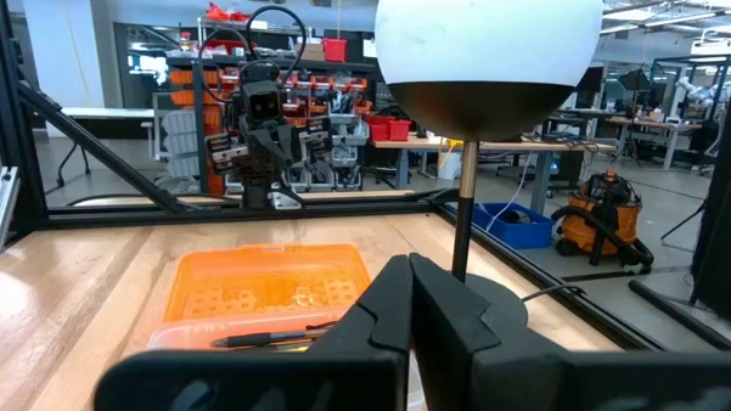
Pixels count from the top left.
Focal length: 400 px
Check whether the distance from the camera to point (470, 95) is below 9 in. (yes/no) no
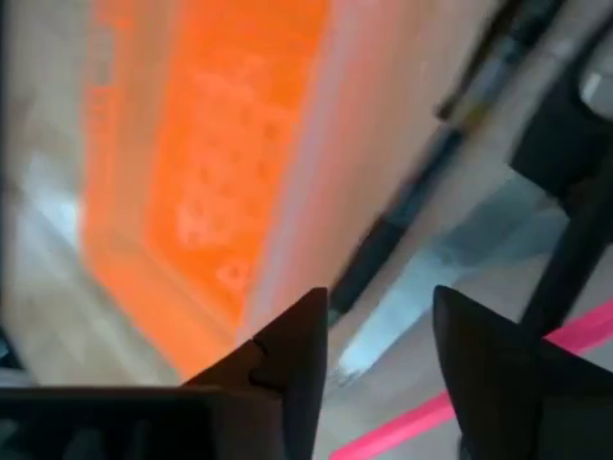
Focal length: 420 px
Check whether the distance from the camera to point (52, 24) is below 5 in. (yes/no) no
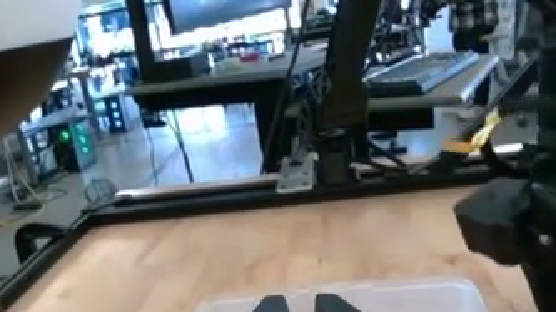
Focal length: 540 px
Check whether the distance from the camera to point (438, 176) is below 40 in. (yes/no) yes
